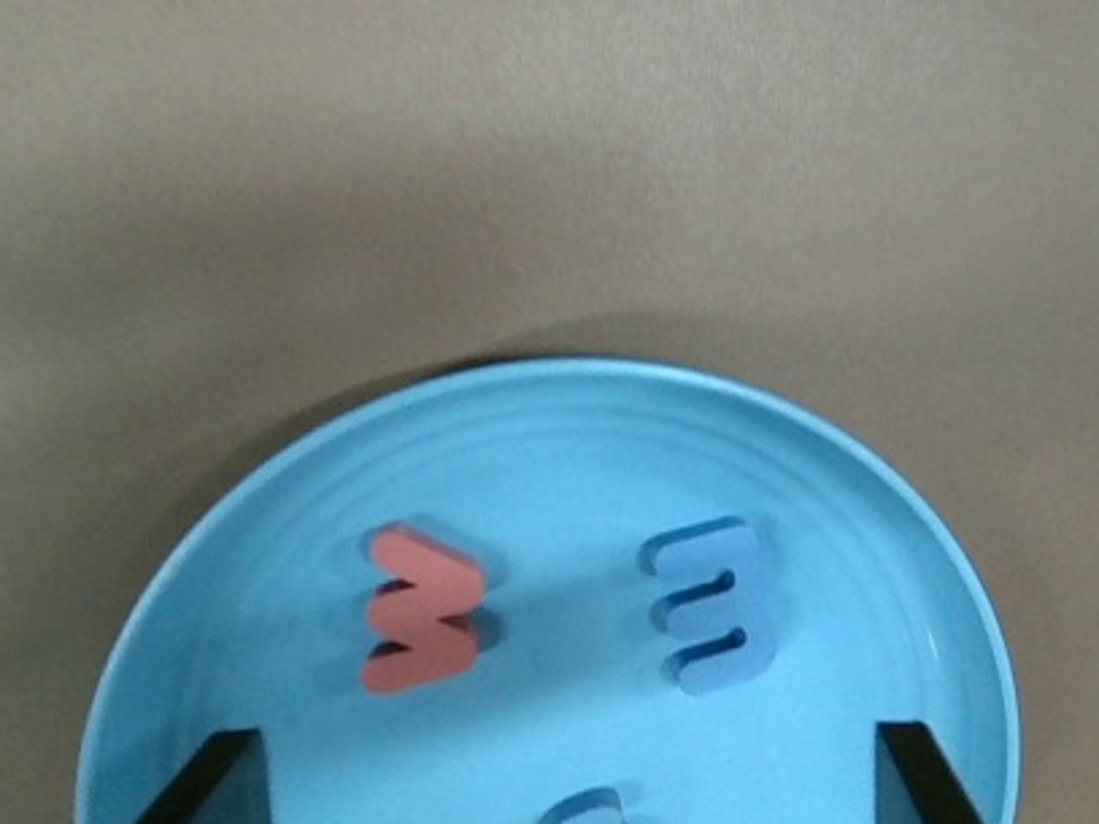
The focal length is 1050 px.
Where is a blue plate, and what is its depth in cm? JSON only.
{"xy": [544, 466], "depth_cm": 22.1}
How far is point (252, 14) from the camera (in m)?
0.205
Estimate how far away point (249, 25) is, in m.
0.205
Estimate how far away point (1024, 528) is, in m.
0.250
